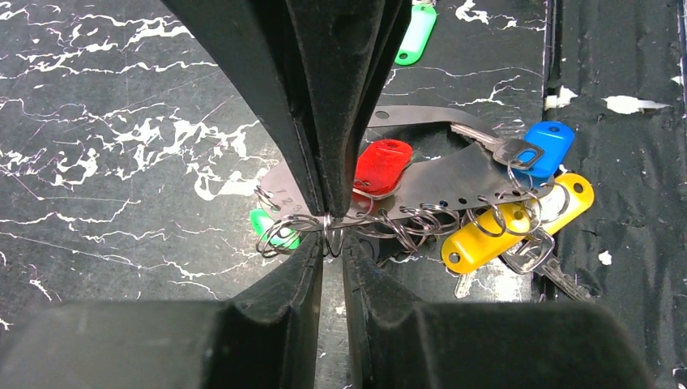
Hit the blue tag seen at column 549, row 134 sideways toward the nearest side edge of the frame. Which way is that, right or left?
right
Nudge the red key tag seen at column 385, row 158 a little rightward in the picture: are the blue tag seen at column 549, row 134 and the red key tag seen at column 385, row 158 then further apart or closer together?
closer together
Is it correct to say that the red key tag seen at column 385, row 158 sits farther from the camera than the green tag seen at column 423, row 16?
no
